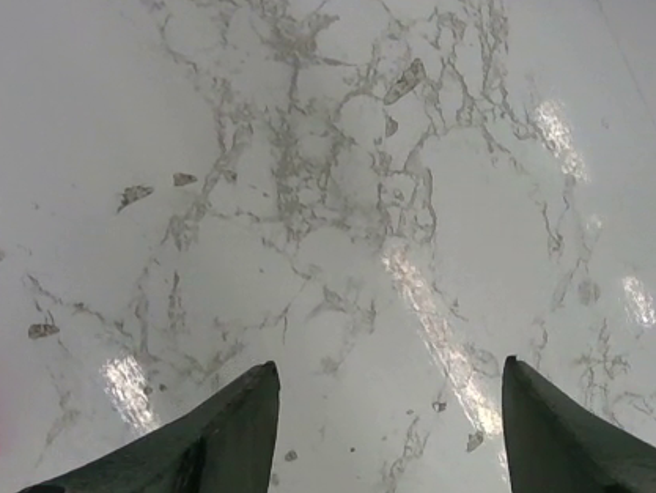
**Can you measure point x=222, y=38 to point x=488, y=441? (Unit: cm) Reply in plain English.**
The straight-line distance between point x=222, y=38 and point x=488, y=441 is 21.3 cm.

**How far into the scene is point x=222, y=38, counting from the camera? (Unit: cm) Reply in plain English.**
The distance from the camera to point x=222, y=38 is 26.7 cm.

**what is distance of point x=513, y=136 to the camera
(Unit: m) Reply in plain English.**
The camera sees point x=513, y=136 at a depth of 0.291 m.

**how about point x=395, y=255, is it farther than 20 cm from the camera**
Yes.

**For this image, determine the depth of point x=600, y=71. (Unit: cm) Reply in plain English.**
Point x=600, y=71 is at a depth of 30.3 cm.

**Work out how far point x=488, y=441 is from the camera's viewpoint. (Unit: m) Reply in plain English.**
Looking through the camera, point x=488, y=441 is about 0.279 m away.

